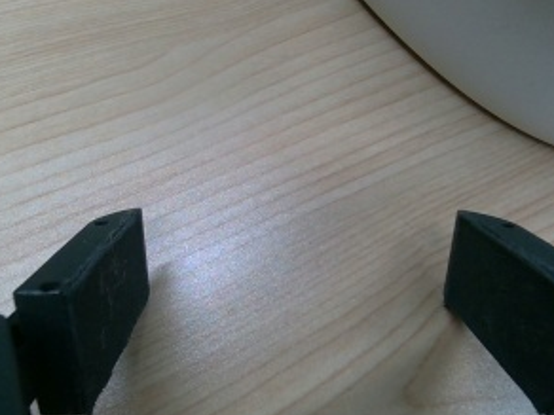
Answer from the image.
Of the spot at 444,165 and the spot at 403,349, the one farther from the camera is the spot at 444,165.
The depth of the spot at 23,2 is 0.155 metres.
The distance between the lens and the spot at 283,222 is 0.114 metres.
